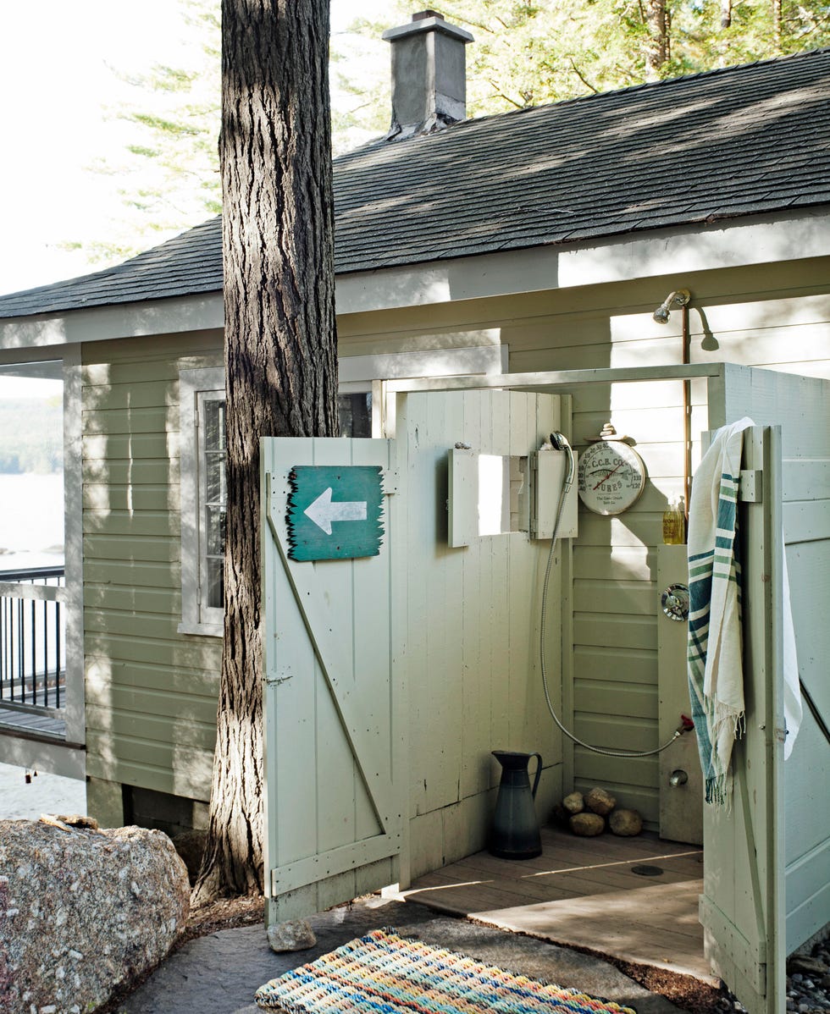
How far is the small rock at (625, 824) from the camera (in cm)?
525.0
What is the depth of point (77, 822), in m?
4.078
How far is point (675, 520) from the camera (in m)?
5.066
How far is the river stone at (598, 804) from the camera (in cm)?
532.8
